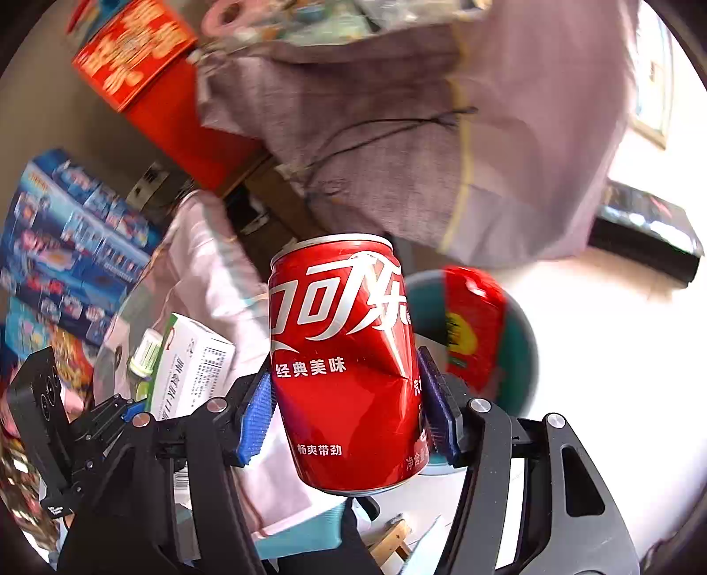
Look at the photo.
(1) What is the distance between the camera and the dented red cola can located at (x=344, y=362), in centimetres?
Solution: 8.6 cm
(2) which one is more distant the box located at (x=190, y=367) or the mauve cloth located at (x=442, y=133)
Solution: The mauve cloth
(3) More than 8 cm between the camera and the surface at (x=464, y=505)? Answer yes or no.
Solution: No
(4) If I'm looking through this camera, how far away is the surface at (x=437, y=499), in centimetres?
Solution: 49.0 cm
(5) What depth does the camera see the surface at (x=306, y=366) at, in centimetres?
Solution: 8.9 cm
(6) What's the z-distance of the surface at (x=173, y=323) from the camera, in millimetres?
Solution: 185 mm
